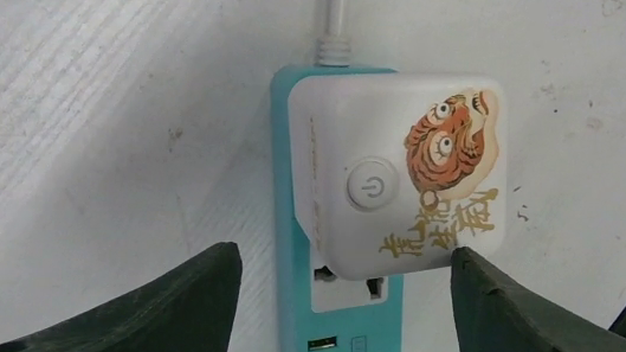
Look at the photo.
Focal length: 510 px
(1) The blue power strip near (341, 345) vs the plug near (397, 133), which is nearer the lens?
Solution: The plug
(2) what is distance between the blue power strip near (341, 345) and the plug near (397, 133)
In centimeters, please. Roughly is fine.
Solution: 12 cm
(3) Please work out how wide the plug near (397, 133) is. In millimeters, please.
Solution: 62 mm
